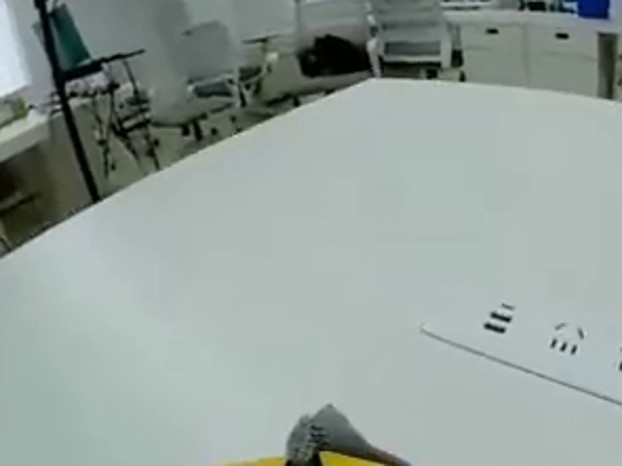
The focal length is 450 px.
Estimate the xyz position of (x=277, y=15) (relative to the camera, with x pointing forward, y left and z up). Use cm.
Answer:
(411.2, 31.5, 218.4)

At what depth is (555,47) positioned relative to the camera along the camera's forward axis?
1932 millimetres

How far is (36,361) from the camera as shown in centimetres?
26.8

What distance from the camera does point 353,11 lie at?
95.71 inches

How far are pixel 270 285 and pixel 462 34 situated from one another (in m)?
2.46

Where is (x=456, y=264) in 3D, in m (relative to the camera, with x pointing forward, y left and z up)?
(0.293, -0.099, -0.021)

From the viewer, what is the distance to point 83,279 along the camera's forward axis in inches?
14.24

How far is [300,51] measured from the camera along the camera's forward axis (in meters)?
2.50

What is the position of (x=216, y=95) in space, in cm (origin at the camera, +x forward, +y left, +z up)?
(293.9, 64.3, 95.1)

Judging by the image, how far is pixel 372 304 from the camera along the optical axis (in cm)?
27.1

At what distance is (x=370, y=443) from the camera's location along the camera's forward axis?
7.23 inches

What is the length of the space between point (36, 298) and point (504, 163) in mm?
470

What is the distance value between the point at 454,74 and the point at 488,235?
7.944 ft

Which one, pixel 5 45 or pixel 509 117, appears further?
pixel 5 45

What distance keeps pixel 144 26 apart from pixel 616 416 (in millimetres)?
4923

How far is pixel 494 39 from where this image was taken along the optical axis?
7.071 feet

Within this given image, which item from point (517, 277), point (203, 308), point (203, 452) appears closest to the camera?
point (203, 452)

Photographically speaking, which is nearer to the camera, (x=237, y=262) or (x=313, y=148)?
(x=237, y=262)

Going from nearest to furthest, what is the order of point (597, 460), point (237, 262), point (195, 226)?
point (597, 460), point (237, 262), point (195, 226)

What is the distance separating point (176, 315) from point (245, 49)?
3517 millimetres

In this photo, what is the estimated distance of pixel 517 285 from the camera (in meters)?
0.26

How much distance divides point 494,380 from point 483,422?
0.090ft

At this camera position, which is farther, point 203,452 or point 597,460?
point 203,452
